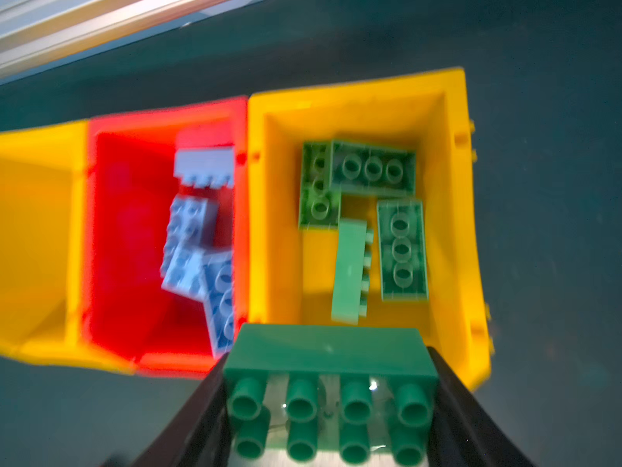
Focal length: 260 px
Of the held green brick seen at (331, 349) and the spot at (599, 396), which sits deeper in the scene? The spot at (599, 396), by depth.
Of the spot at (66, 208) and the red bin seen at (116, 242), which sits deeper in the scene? The spot at (66, 208), by depth.
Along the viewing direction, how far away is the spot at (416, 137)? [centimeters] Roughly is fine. Looks like 19 centimeters.
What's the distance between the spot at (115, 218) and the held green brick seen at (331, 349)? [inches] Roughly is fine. Just about 7 inches.
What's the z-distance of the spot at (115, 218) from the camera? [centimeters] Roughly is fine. Close to 19 centimeters.
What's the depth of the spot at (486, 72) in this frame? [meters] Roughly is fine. Approximately 0.19 meters.
